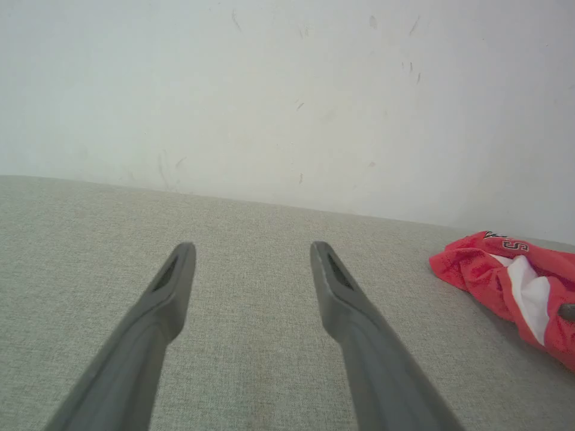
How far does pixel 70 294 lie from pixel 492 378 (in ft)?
1.058

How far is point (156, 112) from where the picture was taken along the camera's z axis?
0.483 m

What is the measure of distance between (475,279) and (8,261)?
0.424m

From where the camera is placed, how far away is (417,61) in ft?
1.544

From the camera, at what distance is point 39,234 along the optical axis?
26.8 centimetres

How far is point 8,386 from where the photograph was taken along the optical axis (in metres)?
0.154

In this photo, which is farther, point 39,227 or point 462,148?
point 462,148

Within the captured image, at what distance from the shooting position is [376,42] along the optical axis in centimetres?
45.2

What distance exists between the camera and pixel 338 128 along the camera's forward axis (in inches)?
20.41

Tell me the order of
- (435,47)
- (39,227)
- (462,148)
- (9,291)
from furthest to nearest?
1. (462,148)
2. (435,47)
3. (39,227)
4. (9,291)

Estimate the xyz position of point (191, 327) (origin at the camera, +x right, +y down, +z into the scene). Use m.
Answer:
(-0.069, 0.081, 0.209)

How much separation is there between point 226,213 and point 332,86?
10.95 inches

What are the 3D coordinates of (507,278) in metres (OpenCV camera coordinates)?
(0.191, 0.055, 0.269)

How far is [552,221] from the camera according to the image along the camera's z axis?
660 millimetres

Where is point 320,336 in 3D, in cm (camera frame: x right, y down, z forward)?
(2.4, 9.0, 22.4)

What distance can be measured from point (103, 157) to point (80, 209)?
0.241m

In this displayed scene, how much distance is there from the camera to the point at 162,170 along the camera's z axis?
53.8cm

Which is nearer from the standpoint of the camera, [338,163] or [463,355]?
[463,355]

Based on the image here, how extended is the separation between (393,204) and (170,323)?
1.914 feet

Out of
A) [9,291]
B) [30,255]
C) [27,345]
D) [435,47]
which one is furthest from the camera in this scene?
[435,47]

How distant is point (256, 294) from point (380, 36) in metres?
0.426

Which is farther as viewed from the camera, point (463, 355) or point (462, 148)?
point (462, 148)

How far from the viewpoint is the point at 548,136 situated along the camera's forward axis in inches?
21.78
